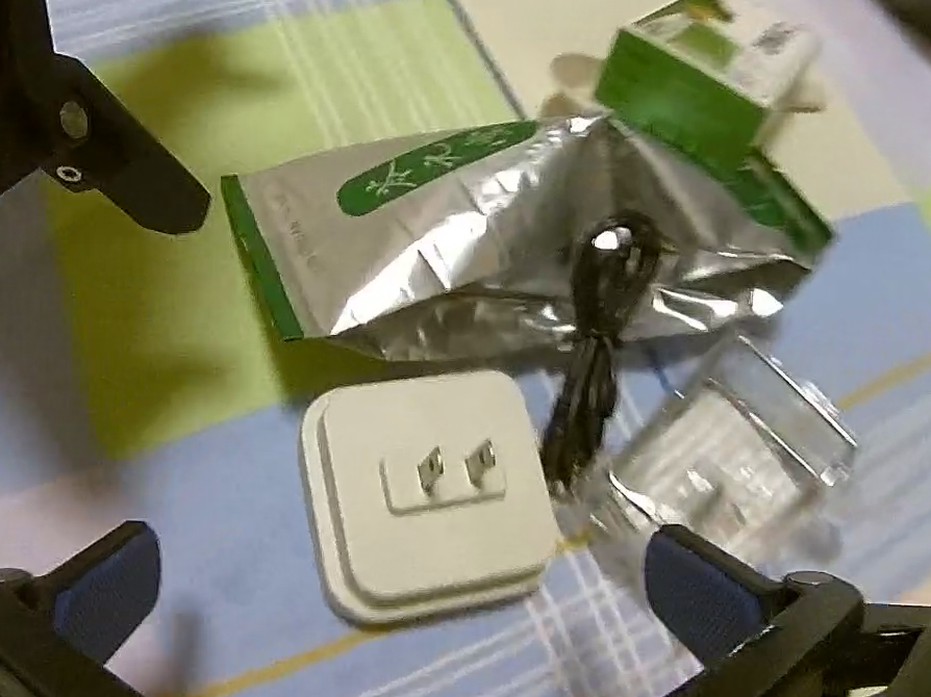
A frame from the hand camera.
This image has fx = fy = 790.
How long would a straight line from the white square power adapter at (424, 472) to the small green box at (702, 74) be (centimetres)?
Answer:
15 centimetres.
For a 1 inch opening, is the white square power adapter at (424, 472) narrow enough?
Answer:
No.
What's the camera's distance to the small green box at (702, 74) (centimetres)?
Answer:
22 centimetres.
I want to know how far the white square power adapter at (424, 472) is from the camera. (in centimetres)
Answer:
19 centimetres.
